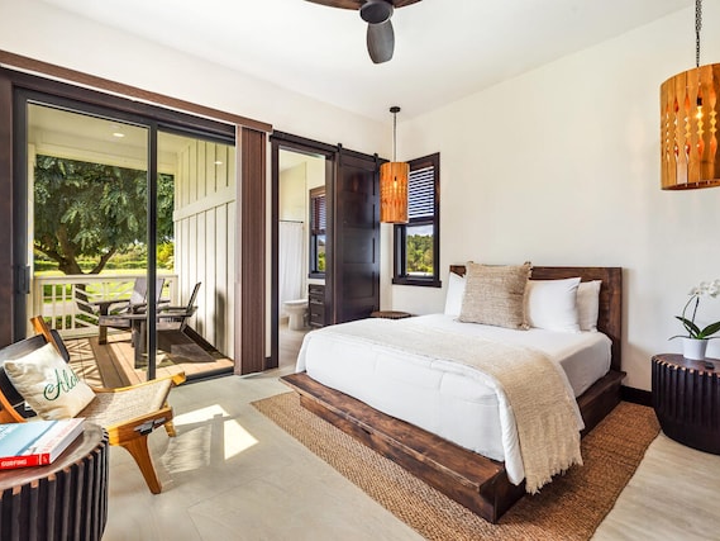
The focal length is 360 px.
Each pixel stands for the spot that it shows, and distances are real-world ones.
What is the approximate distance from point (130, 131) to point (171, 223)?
3.38 feet

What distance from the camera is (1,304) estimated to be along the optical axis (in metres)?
2.36

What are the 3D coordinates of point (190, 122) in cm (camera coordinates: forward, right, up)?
(325, -156, 136)

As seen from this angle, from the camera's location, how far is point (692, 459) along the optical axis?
2243 mm

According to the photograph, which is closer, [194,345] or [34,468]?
[34,468]

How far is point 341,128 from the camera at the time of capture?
4.48 metres

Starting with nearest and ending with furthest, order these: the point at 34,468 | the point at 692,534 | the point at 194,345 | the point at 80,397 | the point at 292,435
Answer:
the point at 34,468
the point at 692,534
the point at 80,397
the point at 292,435
the point at 194,345

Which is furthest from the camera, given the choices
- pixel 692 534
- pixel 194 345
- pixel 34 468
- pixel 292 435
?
pixel 194 345

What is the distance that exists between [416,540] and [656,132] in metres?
3.36

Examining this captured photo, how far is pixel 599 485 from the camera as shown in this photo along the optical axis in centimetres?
194

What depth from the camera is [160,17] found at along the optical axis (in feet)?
8.94

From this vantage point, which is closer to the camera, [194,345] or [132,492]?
[132,492]

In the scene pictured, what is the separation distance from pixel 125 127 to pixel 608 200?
4381mm

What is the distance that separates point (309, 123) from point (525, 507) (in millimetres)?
3944

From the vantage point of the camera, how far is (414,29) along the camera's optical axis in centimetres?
297

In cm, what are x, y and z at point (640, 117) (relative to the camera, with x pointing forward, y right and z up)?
(305, 226, 124)

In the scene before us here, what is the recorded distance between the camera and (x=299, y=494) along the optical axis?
5.95 feet

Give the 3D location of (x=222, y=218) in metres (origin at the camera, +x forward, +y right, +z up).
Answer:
(4.17, -1.62, 0.61)

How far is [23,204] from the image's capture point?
248 cm

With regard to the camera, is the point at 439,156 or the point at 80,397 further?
the point at 439,156

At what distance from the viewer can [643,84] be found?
3048 millimetres

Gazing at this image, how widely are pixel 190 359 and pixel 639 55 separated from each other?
5.06 m

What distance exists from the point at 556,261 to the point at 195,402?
349 cm
